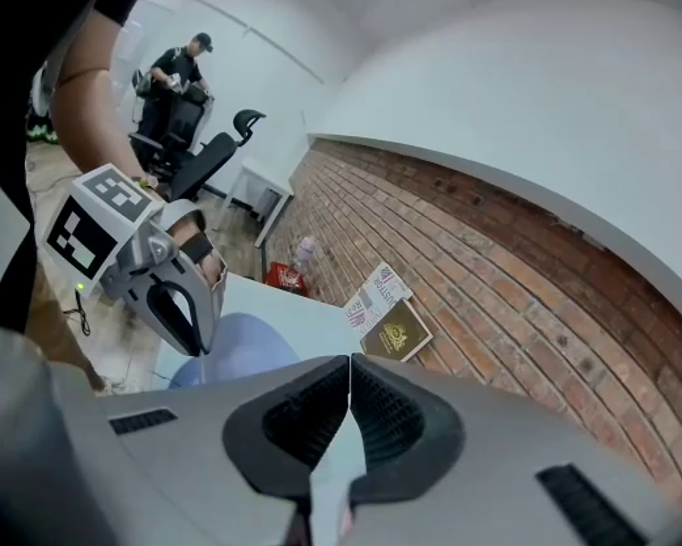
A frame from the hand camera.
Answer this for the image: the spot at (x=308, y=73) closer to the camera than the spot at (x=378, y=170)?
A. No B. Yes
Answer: A
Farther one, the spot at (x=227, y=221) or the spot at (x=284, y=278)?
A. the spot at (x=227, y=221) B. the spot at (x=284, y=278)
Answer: A
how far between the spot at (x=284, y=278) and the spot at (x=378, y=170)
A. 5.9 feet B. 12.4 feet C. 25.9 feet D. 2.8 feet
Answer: D
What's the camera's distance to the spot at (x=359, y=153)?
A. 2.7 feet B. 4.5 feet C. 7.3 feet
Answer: B
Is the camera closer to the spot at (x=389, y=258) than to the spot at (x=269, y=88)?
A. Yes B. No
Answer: A
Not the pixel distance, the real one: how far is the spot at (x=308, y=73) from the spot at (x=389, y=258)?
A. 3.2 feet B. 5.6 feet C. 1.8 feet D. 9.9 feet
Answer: D
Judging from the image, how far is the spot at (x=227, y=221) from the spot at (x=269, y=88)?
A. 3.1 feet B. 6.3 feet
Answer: B
